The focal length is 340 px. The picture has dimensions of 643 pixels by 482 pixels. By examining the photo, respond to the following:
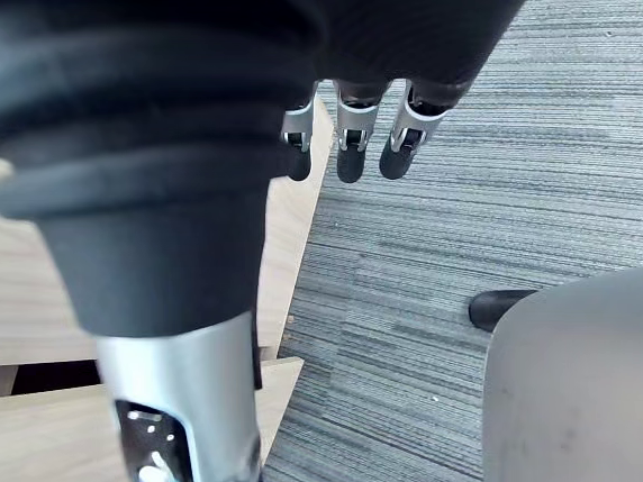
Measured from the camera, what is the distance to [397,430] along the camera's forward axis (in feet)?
1.759

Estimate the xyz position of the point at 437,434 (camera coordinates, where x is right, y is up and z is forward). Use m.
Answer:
(0.181, -0.301, 0.516)

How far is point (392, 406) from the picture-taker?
547 millimetres

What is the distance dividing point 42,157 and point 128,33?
0.020 m

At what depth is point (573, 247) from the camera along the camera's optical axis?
519mm

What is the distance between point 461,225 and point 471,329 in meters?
0.172

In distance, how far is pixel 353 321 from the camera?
1.978 feet

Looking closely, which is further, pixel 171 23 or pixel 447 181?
pixel 447 181

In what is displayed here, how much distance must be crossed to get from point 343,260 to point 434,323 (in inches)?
7.57

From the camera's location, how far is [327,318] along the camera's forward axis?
0.621 meters

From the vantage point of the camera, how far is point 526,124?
0.583 meters

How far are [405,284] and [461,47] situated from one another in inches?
21.27

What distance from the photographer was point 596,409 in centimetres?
14.4

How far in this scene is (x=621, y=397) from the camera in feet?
0.457

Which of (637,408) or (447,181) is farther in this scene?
(447,181)

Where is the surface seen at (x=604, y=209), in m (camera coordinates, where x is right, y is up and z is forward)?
(0.414, 0.045, 0.518)

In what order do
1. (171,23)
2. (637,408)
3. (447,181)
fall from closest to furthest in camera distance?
(171,23) < (637,408) < (447,181)

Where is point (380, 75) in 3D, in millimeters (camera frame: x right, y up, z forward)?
(14, 39, 83)

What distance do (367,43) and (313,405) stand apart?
2.041 feet

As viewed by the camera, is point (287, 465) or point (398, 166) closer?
point (398, 166)

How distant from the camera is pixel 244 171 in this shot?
0.171ft

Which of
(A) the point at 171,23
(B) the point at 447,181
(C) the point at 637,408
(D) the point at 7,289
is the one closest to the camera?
(A) the point at 171,23

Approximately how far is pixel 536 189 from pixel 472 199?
9.2 centimetres
